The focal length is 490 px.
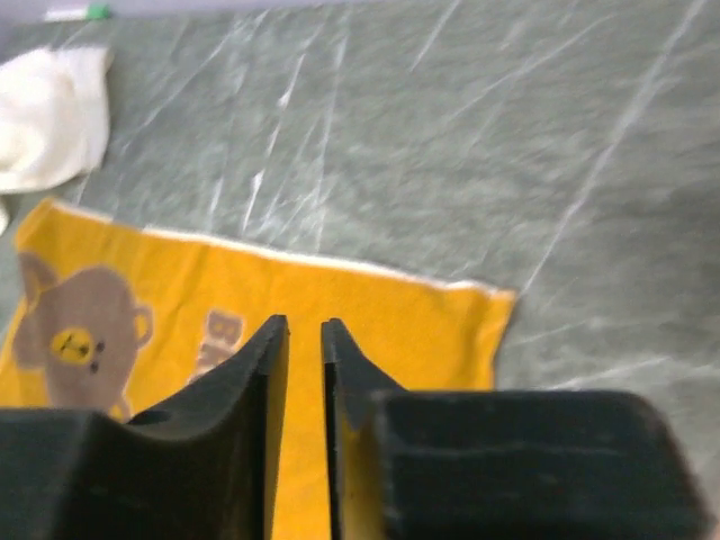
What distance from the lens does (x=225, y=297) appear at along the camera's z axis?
0.380m

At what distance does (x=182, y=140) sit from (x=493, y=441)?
46.3 cm

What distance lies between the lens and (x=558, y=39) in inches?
12.70

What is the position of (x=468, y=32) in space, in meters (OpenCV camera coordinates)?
(0.076, -0.168, 0.350)

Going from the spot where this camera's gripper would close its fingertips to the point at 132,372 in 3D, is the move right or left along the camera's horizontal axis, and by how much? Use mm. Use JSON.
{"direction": "left", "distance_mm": 177}

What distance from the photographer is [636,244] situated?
0.917 feet

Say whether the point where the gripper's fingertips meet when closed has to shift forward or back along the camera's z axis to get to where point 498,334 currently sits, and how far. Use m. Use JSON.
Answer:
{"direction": "forward", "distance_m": 0.147}

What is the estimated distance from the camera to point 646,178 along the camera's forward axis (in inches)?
11.22

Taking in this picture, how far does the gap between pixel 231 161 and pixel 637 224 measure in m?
0.302

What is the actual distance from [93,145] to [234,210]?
20.9 cm

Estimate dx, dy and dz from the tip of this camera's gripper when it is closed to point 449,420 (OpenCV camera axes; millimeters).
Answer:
(23, -8, -114)

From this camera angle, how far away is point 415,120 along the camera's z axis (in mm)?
350

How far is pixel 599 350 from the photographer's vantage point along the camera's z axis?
274 mm

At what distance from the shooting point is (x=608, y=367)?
271mm

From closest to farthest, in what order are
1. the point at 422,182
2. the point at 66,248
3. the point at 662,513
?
the point at 662,513, the point at 422,182, the point at 66,248

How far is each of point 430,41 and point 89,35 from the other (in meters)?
0.428

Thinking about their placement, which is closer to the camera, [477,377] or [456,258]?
[477,377]

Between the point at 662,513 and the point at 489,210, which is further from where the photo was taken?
the point at 489,210

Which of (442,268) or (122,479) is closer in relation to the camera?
(122,479)

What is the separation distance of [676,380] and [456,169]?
6.79 inches

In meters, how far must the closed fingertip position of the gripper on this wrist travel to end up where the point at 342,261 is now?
0.201

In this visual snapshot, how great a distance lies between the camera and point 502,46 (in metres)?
0.337

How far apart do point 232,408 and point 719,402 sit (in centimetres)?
26.5

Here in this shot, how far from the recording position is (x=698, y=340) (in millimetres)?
259

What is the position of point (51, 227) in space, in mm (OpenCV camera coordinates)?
(-324, -44, 487)

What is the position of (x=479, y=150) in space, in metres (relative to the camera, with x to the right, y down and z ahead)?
(0.078, -0.079, 0.327)

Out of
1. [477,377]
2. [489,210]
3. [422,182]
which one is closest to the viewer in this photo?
[477,377]
